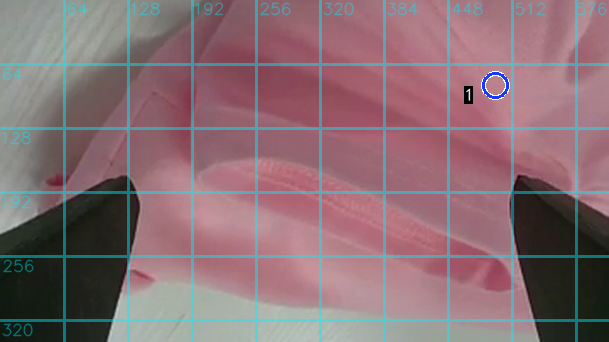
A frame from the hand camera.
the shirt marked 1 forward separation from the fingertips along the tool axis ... 6.6 centimeters.
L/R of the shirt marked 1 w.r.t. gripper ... Right.
